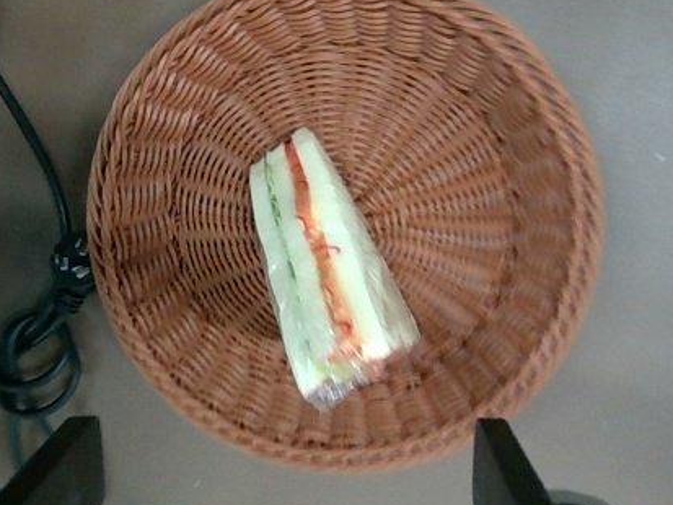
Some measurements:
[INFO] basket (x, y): [499, 152]
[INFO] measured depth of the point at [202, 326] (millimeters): 417
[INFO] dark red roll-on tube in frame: nope
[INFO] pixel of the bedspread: not visible
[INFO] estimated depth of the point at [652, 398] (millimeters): 420
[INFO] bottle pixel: bottle not found
